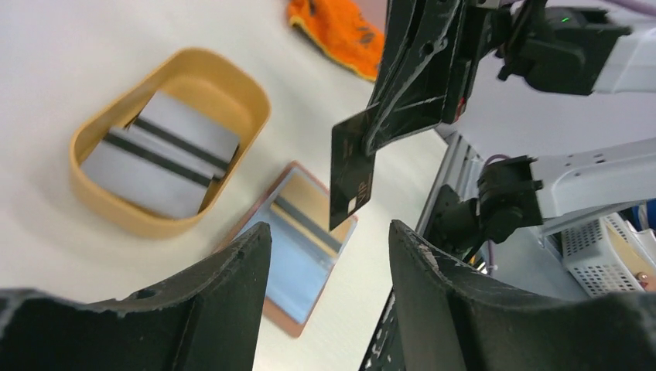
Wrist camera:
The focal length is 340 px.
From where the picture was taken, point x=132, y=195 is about 24.5 cm away.
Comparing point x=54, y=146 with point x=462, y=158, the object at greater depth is point x=462, y=158.
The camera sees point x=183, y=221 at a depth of 23.4 cm.
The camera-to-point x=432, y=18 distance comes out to 22.1 cm.
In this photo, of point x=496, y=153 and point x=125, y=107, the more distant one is point x=496, y=153.
